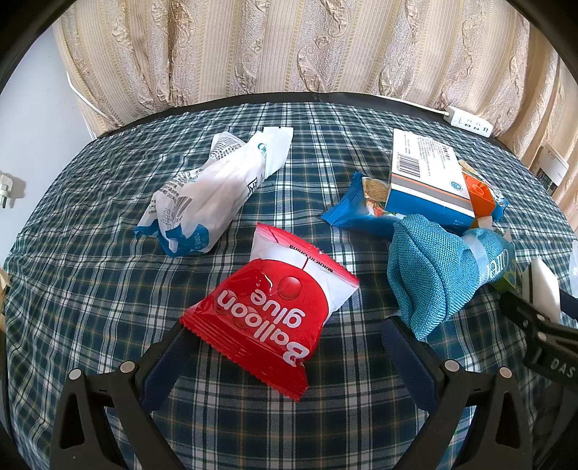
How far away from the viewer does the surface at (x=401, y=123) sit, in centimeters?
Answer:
Approx. 30.0 centimeters.
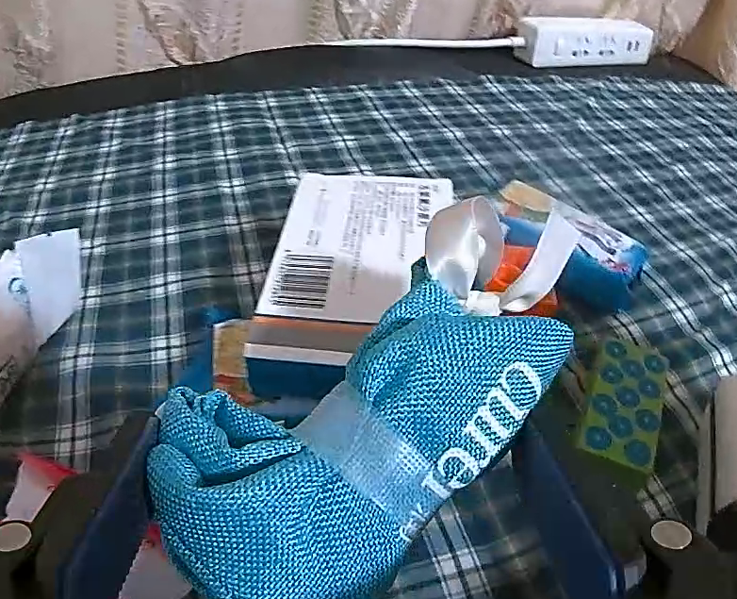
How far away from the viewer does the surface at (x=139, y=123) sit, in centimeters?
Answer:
Approx. 37.8 centimeters.
